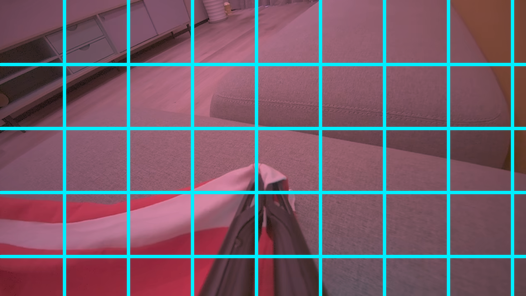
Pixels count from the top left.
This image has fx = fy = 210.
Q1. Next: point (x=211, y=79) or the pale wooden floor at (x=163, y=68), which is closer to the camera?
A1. point (x=211, y=79)

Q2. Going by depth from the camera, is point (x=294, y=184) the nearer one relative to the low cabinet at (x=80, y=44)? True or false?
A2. true

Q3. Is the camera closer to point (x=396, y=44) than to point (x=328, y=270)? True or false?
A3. false

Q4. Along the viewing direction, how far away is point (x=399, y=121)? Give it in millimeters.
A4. ~310 mm

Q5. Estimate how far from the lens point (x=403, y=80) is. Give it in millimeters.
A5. ~336 mm

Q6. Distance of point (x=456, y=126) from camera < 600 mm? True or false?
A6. true

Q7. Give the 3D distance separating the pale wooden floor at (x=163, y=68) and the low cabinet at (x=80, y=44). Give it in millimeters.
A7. ~647 mm

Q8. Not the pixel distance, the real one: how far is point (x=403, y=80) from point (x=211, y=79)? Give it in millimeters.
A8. ~1316 mm

